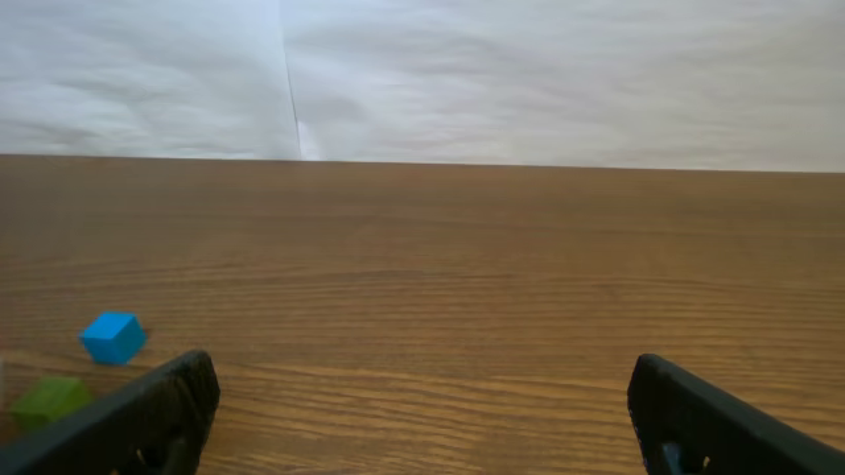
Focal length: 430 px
Fingertips to the green cube located at (60, 395), what's the distance?
A. 0.44 metres B. 0.18 metres C. 0.28 metres D. 0.12 metres
C
Need to know: does aligning with the small blue plastic cube located at (112, 338) require a leftward move of the jaws?
A. No B. Yes
B
How far away along the pointing direction is the small blue plastic cube located at (112, 338) from the gripper fingertips?
A. 0.32 metres B. 0.23 metres C. 0.16 metres D. 0.46 metres
C
